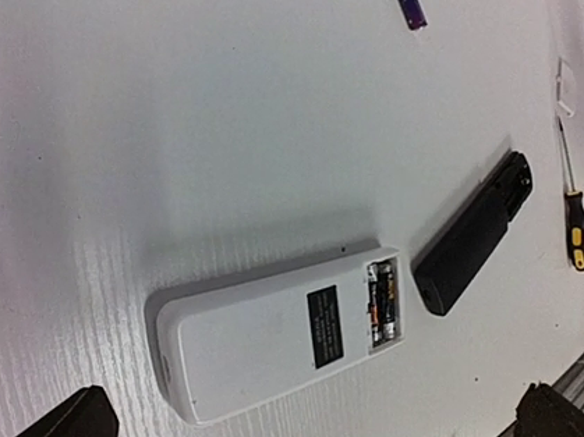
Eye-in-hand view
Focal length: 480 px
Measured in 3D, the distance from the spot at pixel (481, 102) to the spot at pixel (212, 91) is 21.0 centimetres.
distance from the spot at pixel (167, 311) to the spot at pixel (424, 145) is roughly 18.1 centimetres
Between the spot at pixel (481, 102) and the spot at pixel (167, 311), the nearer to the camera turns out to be the spot at pixel (167, 311).
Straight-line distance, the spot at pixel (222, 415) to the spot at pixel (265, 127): 12.8 centimetres.
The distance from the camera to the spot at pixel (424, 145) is 27.7 centimetres.
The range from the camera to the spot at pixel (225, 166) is 20.1 centimetres.
